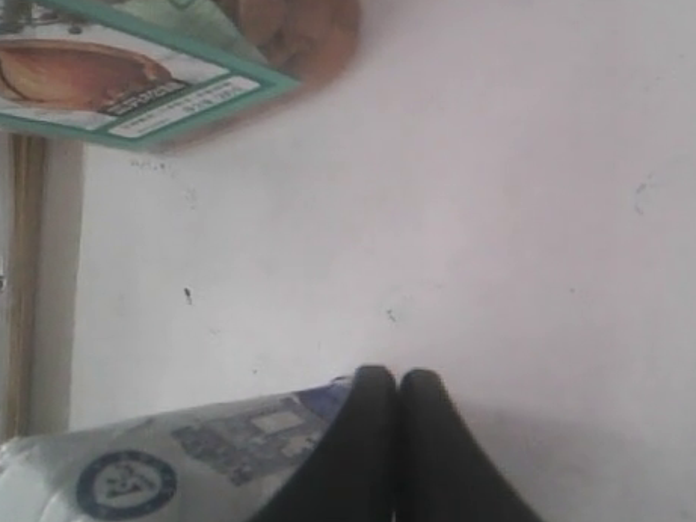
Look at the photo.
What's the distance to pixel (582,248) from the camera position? 17.4 cm
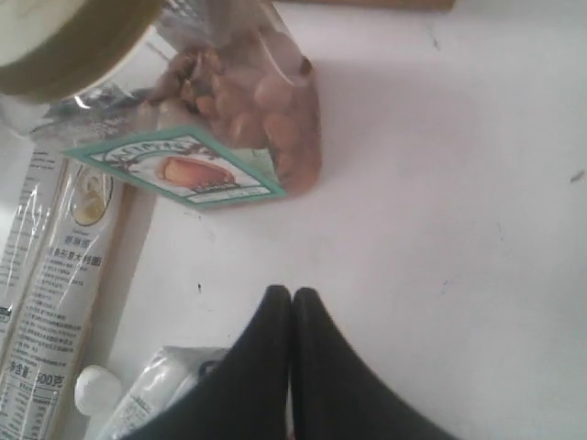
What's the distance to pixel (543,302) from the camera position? 20.3 cm
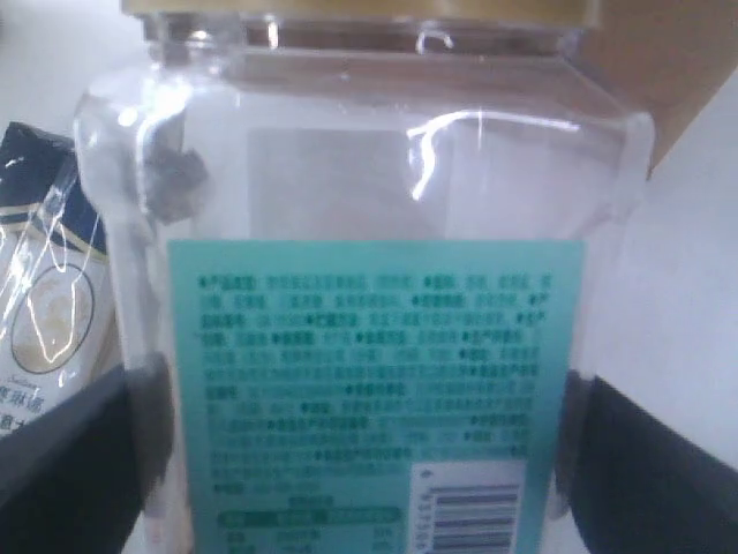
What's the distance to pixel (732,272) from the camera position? 22.9 cm
